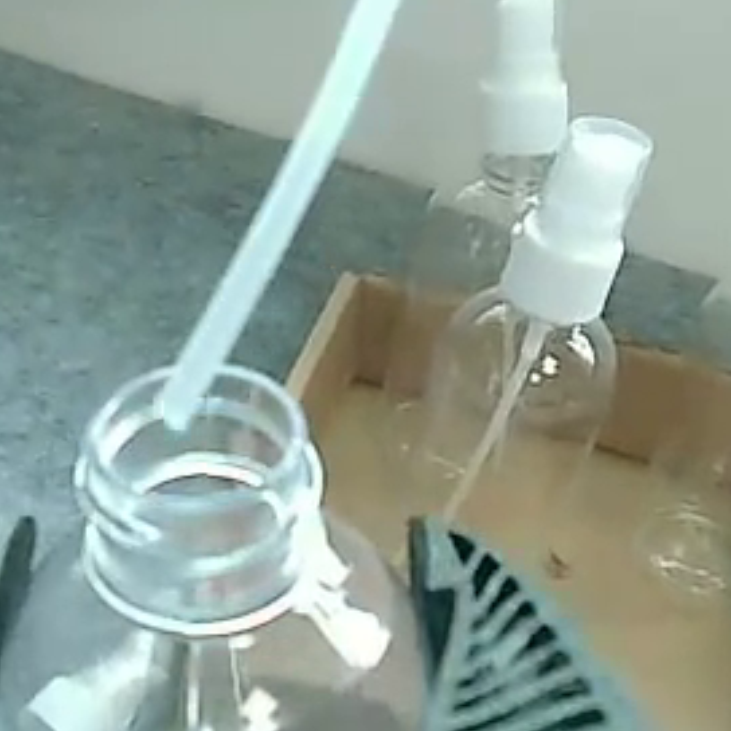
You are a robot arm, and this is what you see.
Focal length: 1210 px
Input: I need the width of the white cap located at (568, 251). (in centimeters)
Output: 1.8 centimeters
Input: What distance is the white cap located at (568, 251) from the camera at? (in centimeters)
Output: 25.7 centimeters
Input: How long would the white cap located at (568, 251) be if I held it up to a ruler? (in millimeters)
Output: 44 millimeters
